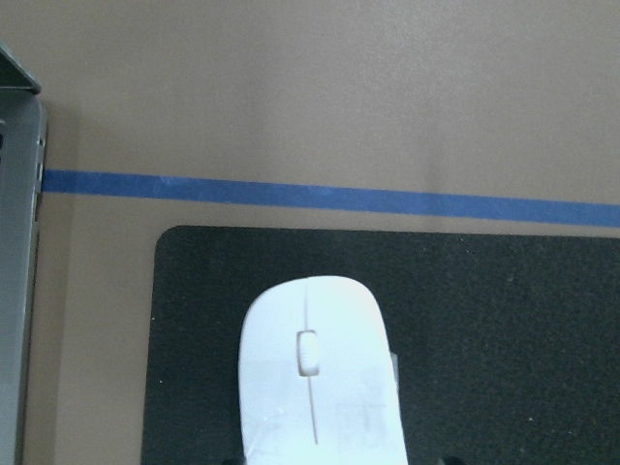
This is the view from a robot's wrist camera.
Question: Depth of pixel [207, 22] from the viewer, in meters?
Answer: About 0.203 meters from the camera.

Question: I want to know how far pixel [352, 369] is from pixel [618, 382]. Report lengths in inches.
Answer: roughly 4.8 inches

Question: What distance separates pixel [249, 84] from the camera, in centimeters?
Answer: Somewhere near 20.0 centimeters.

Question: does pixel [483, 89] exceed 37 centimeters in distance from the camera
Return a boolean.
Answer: false

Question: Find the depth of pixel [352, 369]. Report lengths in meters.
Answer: That's 0.156 meters.

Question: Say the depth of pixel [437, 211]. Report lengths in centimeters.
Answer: Pixel [437, 211] sits about 19.6 centimeters away.

